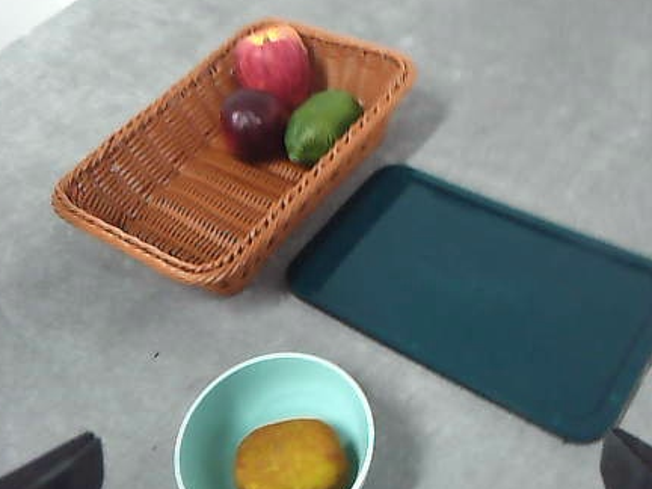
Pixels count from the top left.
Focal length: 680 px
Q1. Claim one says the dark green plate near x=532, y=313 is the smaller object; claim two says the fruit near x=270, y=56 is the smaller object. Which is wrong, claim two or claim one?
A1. claim one

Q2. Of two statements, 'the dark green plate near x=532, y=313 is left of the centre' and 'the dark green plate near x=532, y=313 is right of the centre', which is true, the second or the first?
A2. the second

